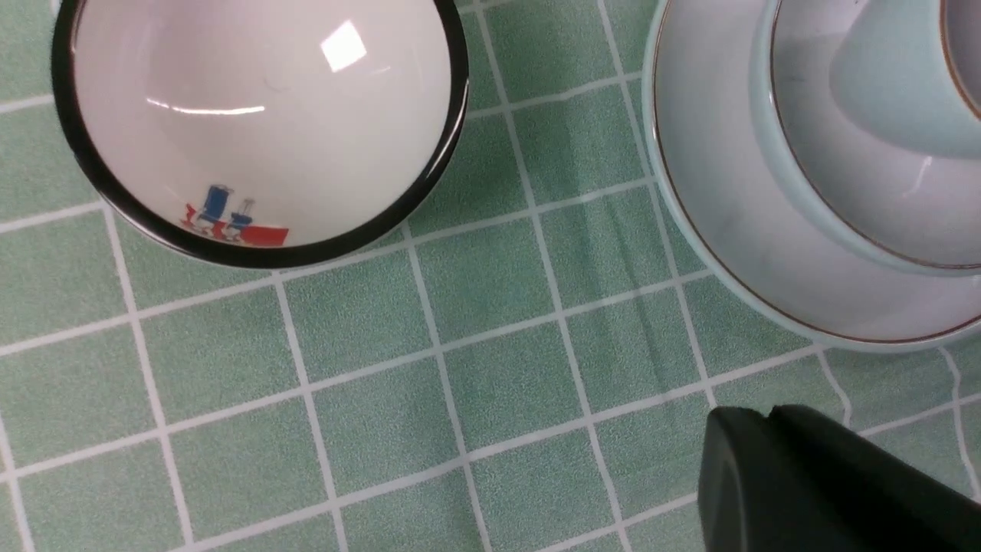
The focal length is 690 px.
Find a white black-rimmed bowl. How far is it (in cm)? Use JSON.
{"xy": [252, 114], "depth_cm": 22.3}
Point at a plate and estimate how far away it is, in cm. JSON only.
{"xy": [713, 252], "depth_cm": 24.7}
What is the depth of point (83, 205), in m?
0.234
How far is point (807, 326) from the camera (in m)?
0.249
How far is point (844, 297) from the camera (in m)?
0.259
